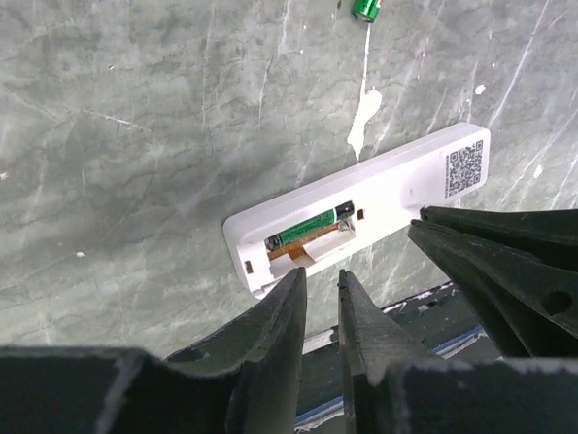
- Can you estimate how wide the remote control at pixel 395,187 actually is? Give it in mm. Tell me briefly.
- Close to 40 millimeters.
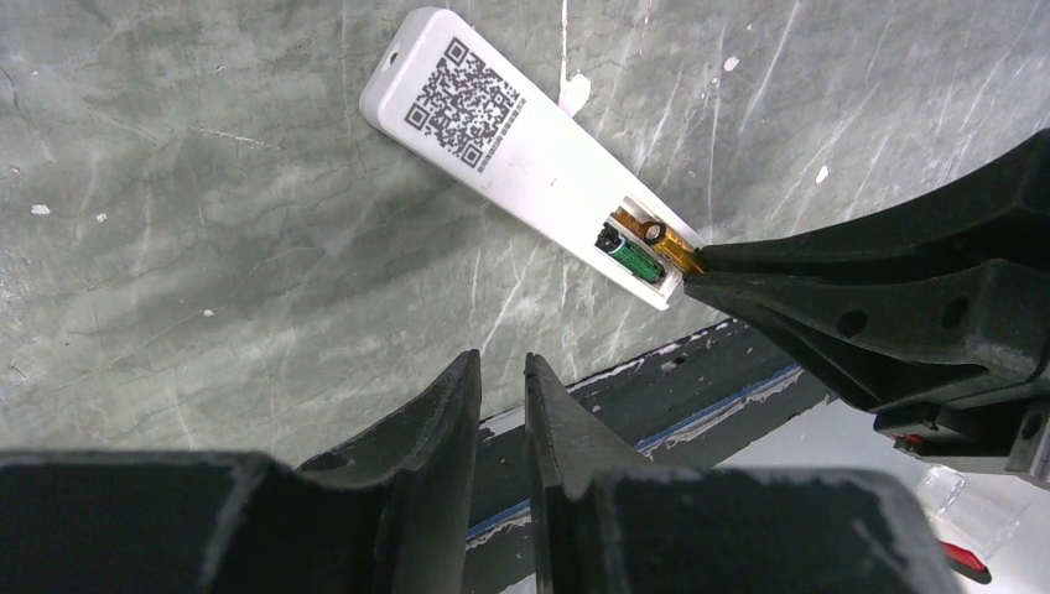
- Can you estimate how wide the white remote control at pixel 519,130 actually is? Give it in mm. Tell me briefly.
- Close to 35 millimeters.
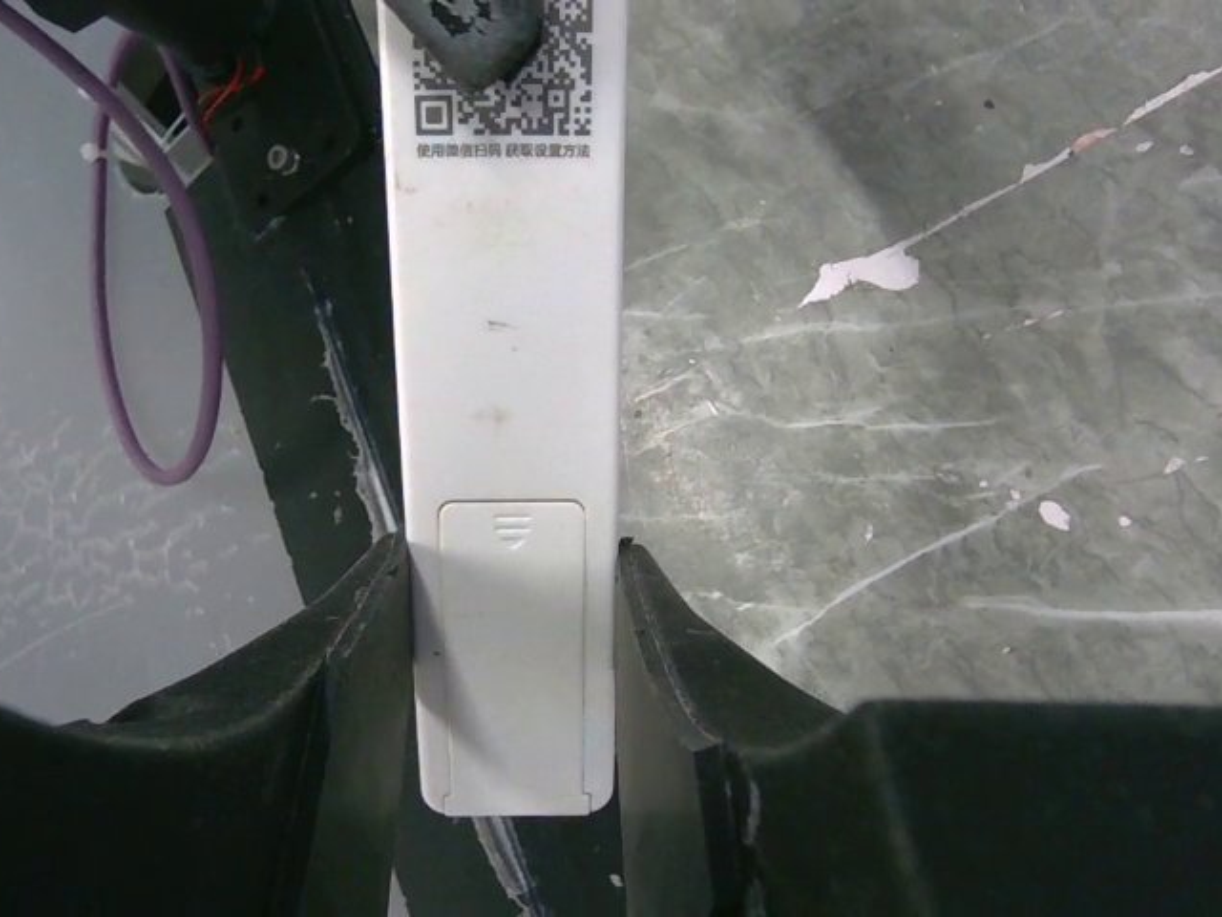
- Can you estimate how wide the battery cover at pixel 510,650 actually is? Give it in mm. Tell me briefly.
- Close to 24 millimeters.
